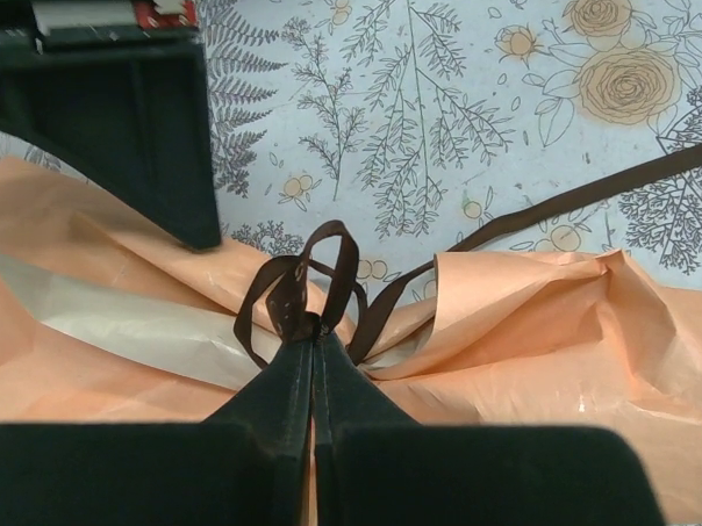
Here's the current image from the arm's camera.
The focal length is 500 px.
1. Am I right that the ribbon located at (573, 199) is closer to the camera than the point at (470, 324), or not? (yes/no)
No
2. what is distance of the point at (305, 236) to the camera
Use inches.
10.1 inches
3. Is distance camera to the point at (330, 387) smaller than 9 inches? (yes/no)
Yes
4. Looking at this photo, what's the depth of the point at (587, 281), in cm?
16.0 centimeters
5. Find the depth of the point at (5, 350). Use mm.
213 millimeters
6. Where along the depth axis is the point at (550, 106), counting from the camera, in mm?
240 millimeters
